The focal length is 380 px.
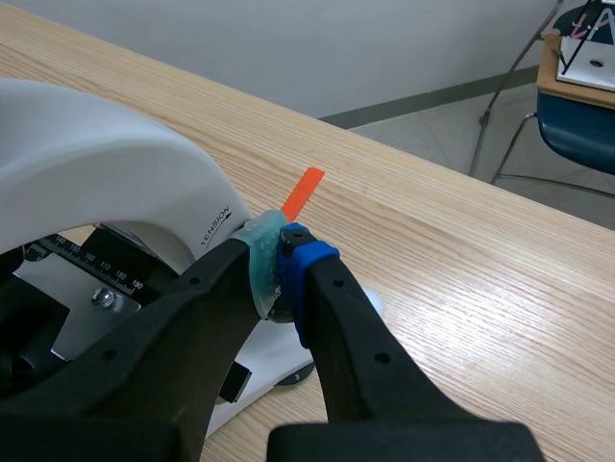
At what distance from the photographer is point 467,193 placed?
399 mm

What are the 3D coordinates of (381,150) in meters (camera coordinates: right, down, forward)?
(0.078, -0.090, 0.432)

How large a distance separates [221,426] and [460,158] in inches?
49.47

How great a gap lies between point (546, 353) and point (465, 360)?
7.0 centimetres

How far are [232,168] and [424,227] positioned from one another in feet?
0.73

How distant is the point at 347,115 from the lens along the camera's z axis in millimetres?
1360

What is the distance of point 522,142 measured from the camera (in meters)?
1.34

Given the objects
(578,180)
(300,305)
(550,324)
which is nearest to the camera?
(300,305)

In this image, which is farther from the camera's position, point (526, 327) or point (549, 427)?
point (526, 327)

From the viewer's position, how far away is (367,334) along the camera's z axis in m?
0.07

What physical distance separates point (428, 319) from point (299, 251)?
0.896 feet

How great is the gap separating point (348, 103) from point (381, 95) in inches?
4.76

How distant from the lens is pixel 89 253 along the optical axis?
18.4 centimetres

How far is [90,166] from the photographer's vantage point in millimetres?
106

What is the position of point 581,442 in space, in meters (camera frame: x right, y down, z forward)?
(0.211, 0.168, 0.292)

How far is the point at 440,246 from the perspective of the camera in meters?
0.37

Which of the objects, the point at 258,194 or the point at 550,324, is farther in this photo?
the point at 258,194

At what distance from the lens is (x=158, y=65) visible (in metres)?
0.52

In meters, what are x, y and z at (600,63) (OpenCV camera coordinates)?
(0.659, -0.382, 0.853)

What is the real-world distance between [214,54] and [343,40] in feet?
1.22

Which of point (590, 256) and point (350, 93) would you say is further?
point (350, 93)

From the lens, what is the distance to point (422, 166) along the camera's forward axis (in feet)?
1.37

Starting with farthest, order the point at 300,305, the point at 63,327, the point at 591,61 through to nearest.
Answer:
the point at 591,61
the point at 63,327
the point at 300,305
